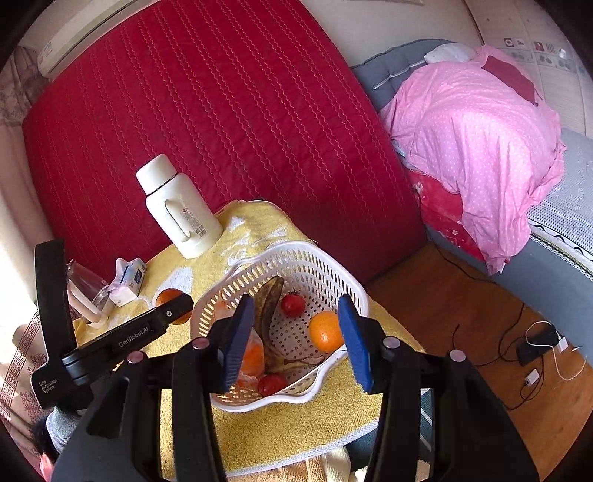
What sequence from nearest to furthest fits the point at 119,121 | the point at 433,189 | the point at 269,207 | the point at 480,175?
the point at 269,207
the point at 480,175
the point at 119,121
the point at 433,189

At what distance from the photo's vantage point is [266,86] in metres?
0.799

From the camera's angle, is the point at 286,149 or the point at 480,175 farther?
the point at 286,149

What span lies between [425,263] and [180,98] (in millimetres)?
1394

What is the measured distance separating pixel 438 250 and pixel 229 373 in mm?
1258

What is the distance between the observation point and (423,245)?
3.686ft

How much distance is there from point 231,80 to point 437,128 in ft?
2.942

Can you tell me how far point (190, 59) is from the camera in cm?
68.5

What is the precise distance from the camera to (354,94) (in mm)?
871

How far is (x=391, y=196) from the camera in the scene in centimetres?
100.7

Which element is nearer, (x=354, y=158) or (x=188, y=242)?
(x=188, y=242)

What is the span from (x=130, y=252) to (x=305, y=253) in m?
0.940

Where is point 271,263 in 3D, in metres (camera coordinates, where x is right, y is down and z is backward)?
(-0.027, 0.024, -0.275)

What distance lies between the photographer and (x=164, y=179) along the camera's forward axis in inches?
16.38

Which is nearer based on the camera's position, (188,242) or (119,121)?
(188,242)

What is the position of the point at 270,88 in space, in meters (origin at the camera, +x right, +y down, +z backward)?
(-0.099, -0.656, -0.804)

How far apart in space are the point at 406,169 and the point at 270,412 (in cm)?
121.5

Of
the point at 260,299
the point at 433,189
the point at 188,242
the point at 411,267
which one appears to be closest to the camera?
the point at 260,299

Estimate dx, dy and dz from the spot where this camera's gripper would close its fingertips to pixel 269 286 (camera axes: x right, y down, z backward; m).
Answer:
(-0.030, 0.015, -0.133)

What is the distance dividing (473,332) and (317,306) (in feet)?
2.774

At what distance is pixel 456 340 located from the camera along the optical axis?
67.5cm

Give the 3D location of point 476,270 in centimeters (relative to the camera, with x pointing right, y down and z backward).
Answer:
(87.5, 13.4, -83.1)

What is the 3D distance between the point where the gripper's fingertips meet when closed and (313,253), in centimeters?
12.2

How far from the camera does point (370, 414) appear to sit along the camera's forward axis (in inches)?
5.84

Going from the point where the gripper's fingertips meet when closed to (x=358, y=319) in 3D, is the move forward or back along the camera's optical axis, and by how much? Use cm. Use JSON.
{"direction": "back", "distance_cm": 3.2}

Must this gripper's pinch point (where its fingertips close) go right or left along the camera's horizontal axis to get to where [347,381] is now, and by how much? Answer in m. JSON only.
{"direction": "right", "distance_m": 0.050}

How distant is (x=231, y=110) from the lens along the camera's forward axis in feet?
2.623
